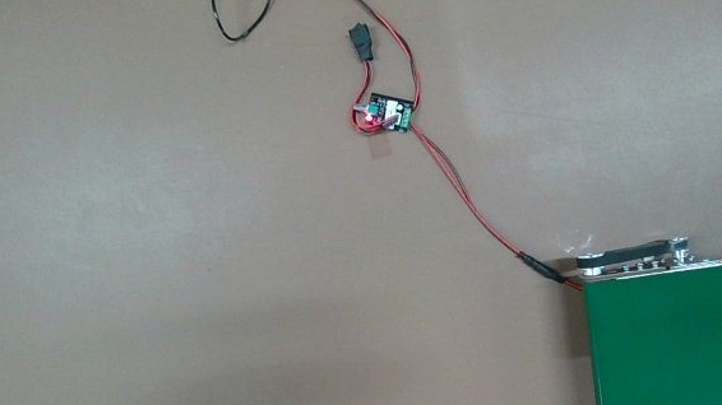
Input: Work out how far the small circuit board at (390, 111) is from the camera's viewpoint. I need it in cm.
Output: About 54.5 centimetres
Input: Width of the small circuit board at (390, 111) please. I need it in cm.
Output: About 3.3 centimetres
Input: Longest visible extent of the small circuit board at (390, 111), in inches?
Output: About 1.9 inches
